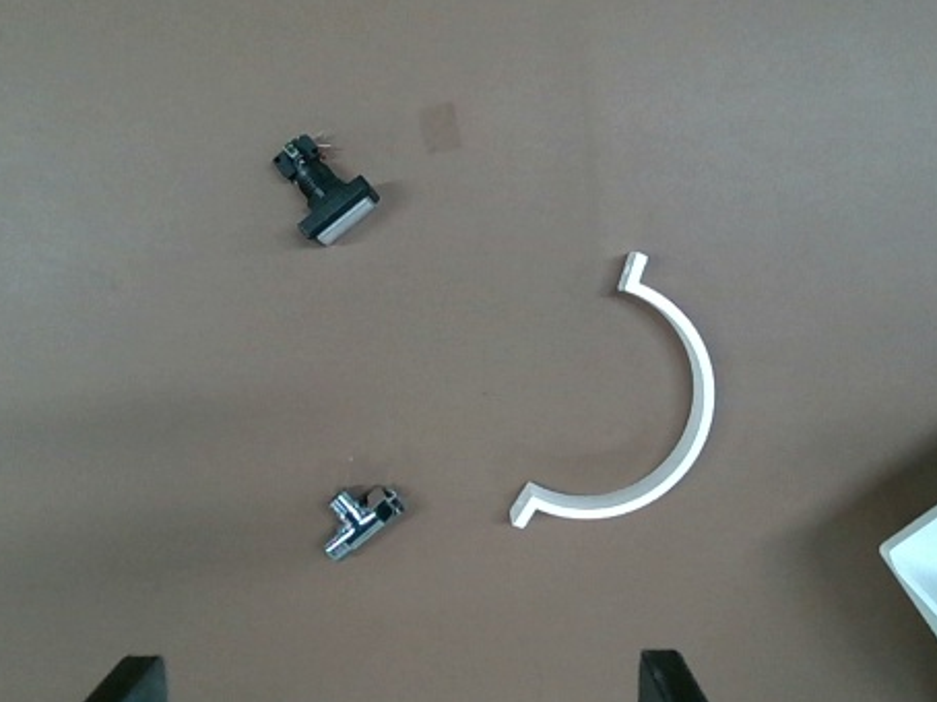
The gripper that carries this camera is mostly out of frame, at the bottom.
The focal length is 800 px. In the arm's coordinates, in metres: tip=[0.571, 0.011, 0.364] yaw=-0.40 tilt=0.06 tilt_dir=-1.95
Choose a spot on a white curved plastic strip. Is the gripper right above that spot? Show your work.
White curved plastic strip: at (537, 498)
Spot straight below the gripper: (442, 381)
Offset right in the picture ≈ 0.061 m
Offset up in the picture ≈ -0.076 m
Picture right, in the arm's axes = (cos(yaw), sin(yaw)) = (cos(-0.40), sin(-0.40)) = (0.921, -0.389)
Picture up, in the arm's axes = (-sin(yaw), cos(yaw)) = (0.389, 0.921)
Move = offset right × picture right + offset up × picture up = 0.061 × (0.921, -0.389) + (-0.076) × (0.389, 0.921) = (0.027, -0.094) m
Goal = tip + move = (0.571, 0.011) + (0.027, -0.094) = (0.598, -0.083) m
Length of the move = √(0.027² + (-0.094)²) = 0.098 m
Lined up (within 0.02 m)? 0.098 ≥ 0.02, so no
